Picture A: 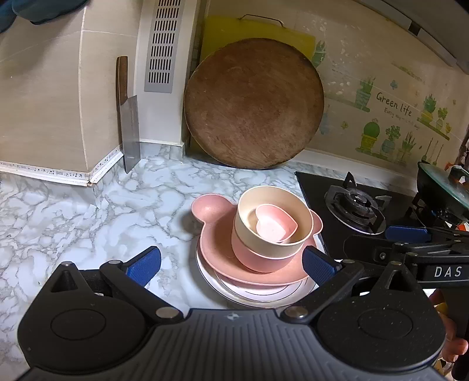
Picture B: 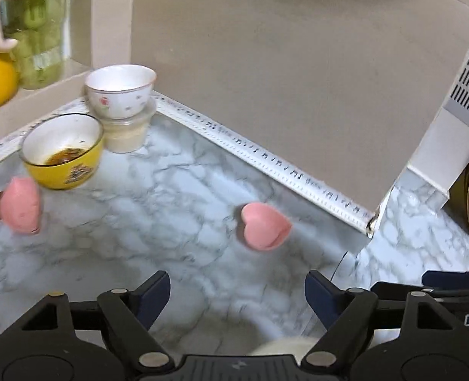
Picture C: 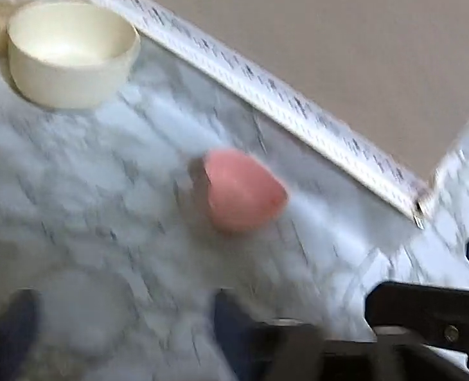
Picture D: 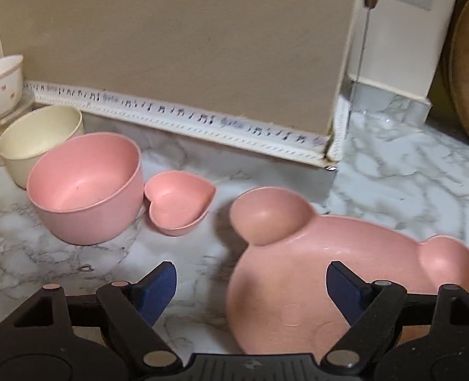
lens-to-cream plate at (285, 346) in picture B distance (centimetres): 28
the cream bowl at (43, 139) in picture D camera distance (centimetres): 35
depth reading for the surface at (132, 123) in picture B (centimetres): 41
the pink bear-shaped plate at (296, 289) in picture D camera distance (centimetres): 24
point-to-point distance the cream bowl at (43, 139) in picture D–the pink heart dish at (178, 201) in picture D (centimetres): 22
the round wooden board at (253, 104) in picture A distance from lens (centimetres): 54
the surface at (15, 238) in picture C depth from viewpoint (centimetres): 30
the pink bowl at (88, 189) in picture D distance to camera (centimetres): 30
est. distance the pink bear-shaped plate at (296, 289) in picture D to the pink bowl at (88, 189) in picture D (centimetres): 23
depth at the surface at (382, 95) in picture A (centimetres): 60
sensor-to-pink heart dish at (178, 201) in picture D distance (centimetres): 30
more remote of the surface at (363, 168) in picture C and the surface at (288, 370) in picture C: surface at (363, 168) in picture C
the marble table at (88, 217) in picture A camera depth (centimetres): 38
